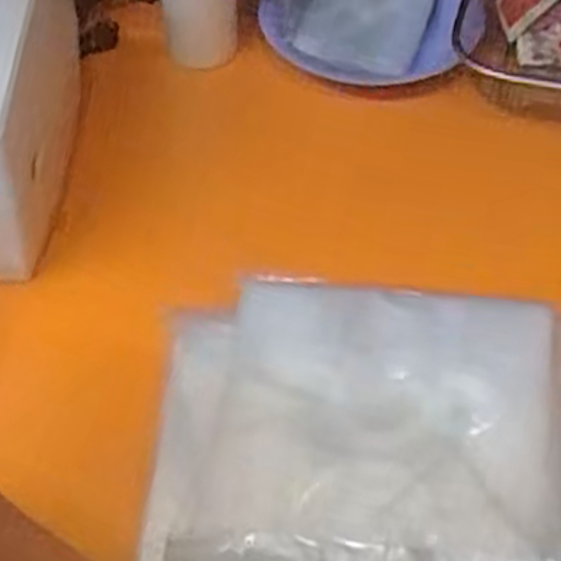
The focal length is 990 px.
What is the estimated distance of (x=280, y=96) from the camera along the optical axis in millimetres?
913

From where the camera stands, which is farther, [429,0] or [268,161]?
[268,161]

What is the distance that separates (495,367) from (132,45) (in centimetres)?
52.2

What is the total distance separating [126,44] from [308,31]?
174mm

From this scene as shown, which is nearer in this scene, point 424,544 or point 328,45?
point 424,544

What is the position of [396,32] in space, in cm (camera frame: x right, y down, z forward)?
(10.7, -22.8, 92.1)

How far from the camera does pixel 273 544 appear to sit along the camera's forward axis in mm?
534

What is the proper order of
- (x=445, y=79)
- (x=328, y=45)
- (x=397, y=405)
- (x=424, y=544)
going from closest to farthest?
1. (x=424, y=544)
2. (x=397, y=405)
3. (x=445, y=79)
4. (x=328, y=45)

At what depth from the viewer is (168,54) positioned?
935mm

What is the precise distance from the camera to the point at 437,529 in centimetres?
53.4

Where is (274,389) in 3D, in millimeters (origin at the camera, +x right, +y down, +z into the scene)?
(-3, 66, 598)

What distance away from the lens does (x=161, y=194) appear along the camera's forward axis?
1.066 metres

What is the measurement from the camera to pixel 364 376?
0.598m

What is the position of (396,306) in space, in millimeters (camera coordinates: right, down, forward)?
(75, 17, 636)

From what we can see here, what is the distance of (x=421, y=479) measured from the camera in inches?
21.66

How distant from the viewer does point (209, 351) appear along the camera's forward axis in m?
0.628

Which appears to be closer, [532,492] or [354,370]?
[532,492]

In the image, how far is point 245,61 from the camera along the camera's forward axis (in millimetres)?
898

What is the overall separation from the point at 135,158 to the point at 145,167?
0.014m

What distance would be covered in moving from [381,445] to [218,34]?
45.9 cm

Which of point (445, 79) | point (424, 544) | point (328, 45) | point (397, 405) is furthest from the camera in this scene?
point (328, 45)

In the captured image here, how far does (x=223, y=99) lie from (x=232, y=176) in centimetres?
9.5

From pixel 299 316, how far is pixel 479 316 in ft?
0.374
